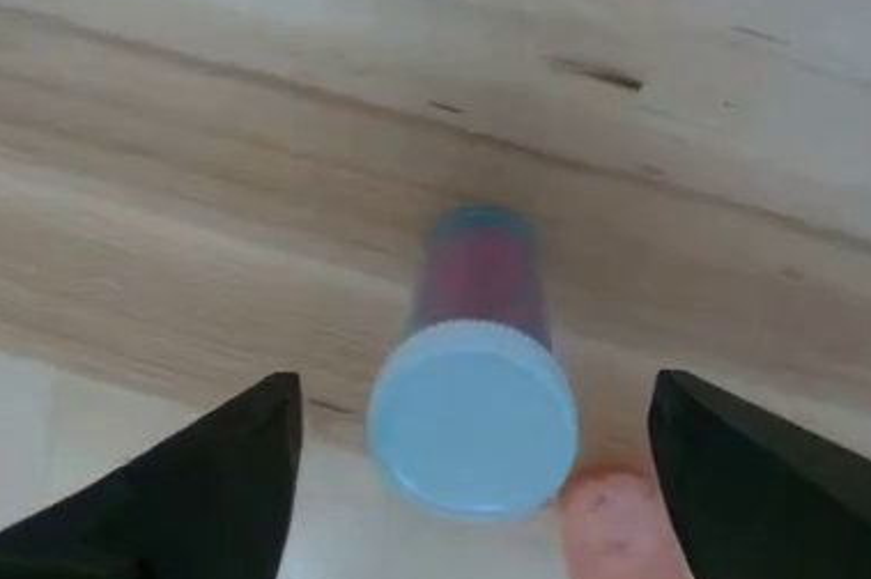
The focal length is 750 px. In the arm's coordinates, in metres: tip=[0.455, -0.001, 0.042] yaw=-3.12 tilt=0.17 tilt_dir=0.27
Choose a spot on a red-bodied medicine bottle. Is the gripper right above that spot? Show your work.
Red-bodied medicine bottle: pixel (472, 371)
Where the gripper would land: (465, 402)
Offset right in the image: about 0.001 m
Offset up in the image: about 0.011 m
Image right, in the arm's axes = (cos(yaw), sin(yaw)) = (cos(-3.12), sin(-3.12)) = (-1.000, -0.022)
Image up, in the arm's axes = (-sin(yaw), cos(yaw)) = (0.022, -1.000)
Move = offset right * image right + offset up * image up = 0.001 * (-1.000, -0.022) + 0.011 * (0.022, -1.000) = (-0.001, -0.011) m
New position = tip + move = (0.455, -0.001) + (-0.001, -0.011) = (0.454, -0.012) m
Length of the move = sqrt((-0.001)^2 + (-0.011)^2) = 0.011 m
Lined up (within 0.02 m)? 0.011 < 0.02, so yes
